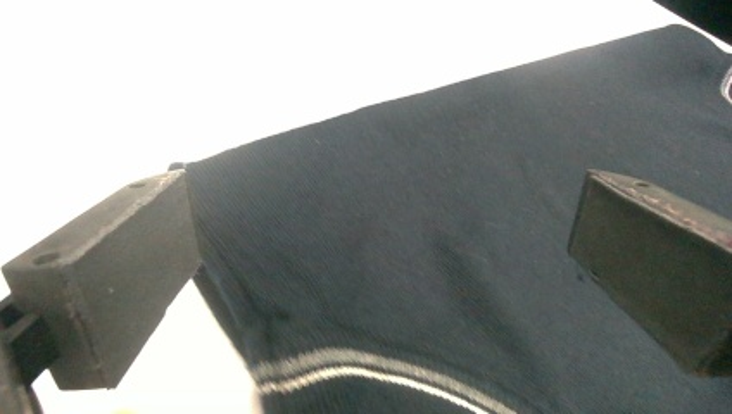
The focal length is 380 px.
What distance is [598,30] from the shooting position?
0.41m

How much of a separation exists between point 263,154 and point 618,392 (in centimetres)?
17.8

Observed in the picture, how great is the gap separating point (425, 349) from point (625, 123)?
25.2 cm

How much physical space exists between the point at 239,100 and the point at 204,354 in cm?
14.0

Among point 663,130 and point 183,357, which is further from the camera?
point 663,130

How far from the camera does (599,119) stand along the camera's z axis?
0.28 m

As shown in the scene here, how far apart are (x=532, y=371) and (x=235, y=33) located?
262 millimetres

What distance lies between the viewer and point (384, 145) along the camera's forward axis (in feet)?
0.65

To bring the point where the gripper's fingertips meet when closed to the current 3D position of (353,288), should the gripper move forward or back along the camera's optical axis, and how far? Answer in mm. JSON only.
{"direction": "forward", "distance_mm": 38}

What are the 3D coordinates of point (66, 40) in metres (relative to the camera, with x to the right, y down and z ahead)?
(-0.171, -0.095, 0.212)

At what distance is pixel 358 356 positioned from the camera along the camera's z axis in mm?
131

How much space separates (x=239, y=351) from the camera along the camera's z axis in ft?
0.43

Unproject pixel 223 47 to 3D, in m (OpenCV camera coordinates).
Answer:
(-0.092, -0.103, 0.241)

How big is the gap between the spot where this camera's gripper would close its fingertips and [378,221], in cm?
6.3

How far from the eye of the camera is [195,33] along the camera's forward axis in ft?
0.80

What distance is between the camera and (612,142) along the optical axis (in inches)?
10.29

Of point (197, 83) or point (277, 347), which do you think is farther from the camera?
point (197, 83)

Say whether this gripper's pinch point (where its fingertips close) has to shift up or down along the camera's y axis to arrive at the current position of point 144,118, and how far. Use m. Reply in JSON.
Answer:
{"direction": "up", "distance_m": 0.041}

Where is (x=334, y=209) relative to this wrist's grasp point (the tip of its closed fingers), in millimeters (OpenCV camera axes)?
(-19, 6, 56)

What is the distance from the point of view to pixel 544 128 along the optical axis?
0.823ft

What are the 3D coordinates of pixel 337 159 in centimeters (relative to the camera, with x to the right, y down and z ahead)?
(-1.4, -2.3, 18.3)

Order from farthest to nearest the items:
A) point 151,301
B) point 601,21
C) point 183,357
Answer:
point 601,21, point 183,357, point 151,301

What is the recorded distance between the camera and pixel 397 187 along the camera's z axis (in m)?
0.19

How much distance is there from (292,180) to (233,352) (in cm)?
7.2

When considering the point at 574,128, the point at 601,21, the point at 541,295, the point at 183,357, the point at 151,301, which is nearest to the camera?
the point at 151,301

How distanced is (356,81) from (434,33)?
0.11 m

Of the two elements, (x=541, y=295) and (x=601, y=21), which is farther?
(x=601, y=21)
